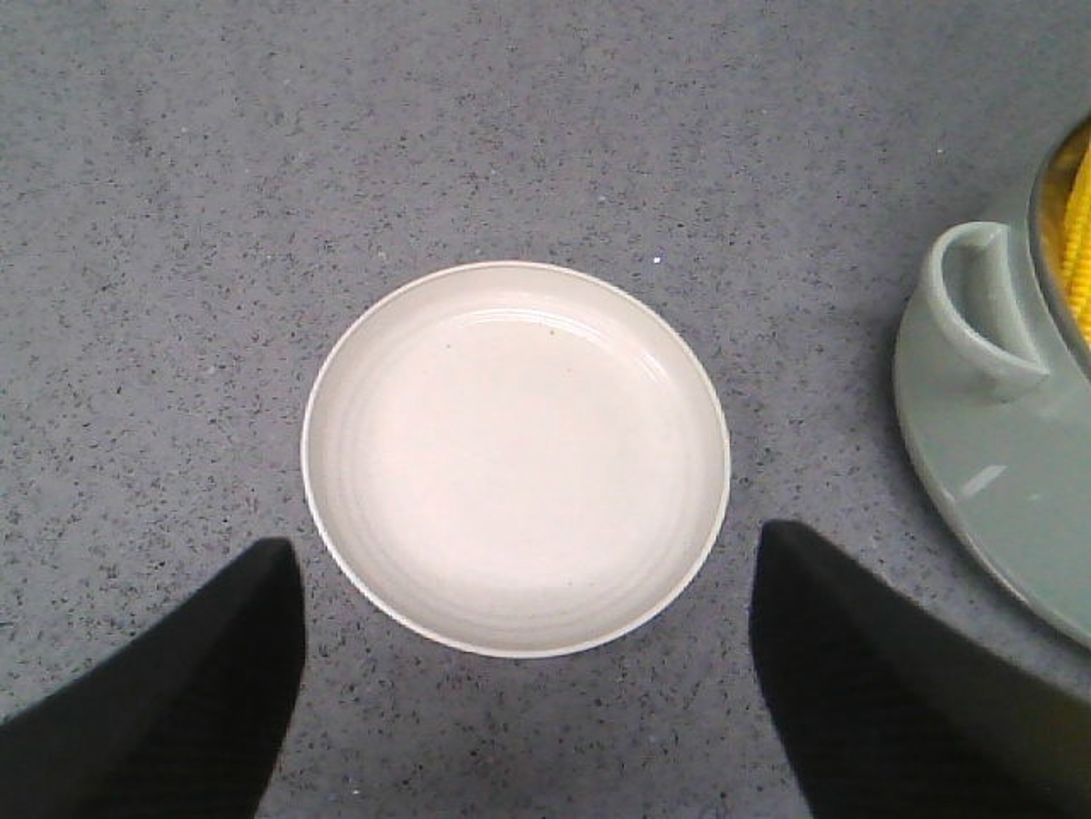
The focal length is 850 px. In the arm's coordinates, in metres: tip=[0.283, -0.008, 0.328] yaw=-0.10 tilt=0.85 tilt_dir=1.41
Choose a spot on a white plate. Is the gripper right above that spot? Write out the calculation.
White plate: at (517, 453)
Spot straight below the gripper: (463, 735)
Error right in the picture ≈ 0.021 m
Error up in the picture ≈ 0.122 m
Picture right, in the arm's axes = (cos(yaw), sin(yaw)) = (cos(-0.10), sin(-0.10)) = (0.995, -0.100)
Picture up, in the arm's axes = (-sin(yaw), cos(yaw)) = (0.100, 0.995)
Move = error right · picture right + error up · picture up = 0.021 · (0.995, -0.100) + 0.122 · (0.100, 0.995) = (0.033, 0.119) m
New position = tip + move = (0.283, -0.008) + (0.033, 0.119) = (0.316, 0.111) m
Distance to move = √(0.033² + 0.119²) = 0.123 m
Lined up (within 0.02 m)? 0.123 ≥ 0.02, so no
